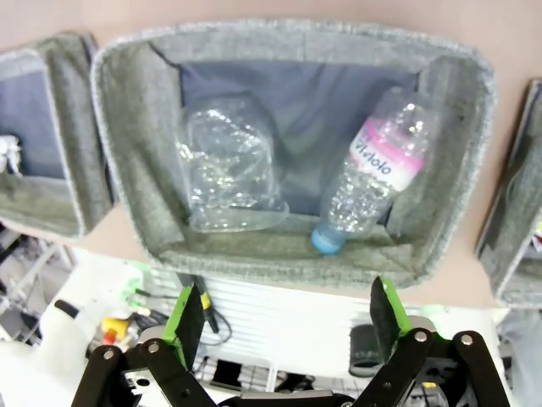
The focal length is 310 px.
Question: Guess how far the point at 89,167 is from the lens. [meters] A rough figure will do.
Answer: Roughly 0.29 m from the viewpoint.

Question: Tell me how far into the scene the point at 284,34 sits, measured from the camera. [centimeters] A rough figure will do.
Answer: Somewhere near 22 cm.

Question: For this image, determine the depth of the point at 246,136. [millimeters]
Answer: Looks like 287 mm.

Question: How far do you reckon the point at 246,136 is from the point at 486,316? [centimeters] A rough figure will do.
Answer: About 59 cm apart.

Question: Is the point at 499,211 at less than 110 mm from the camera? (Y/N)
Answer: N

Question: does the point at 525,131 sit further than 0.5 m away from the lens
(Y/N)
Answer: N

